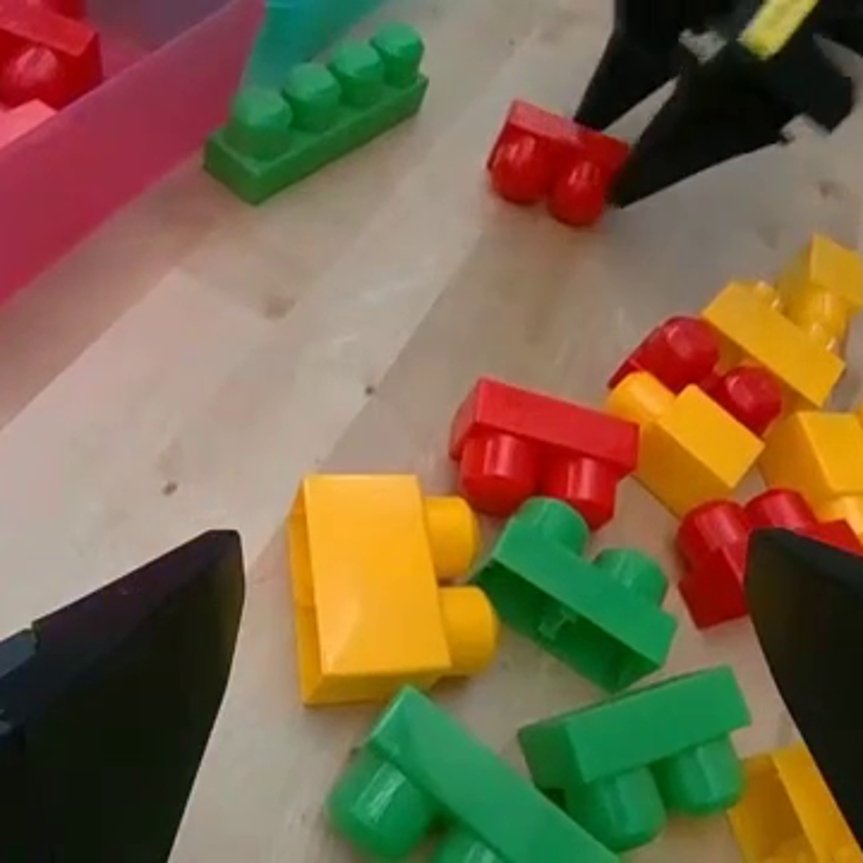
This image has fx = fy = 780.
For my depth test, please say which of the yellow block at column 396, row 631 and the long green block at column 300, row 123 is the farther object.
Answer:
The long green block lies farther out.
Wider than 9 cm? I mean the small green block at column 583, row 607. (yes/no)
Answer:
no
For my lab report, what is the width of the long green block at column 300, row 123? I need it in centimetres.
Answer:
Looks like 4.3 cm.
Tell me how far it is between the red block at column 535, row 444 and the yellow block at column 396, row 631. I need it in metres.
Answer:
It's about 0.089 m.
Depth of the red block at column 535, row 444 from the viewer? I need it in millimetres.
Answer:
Maybe 279 mm.
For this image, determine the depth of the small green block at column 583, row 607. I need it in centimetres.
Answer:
Roughly 24.8 cm from the viewpoint.
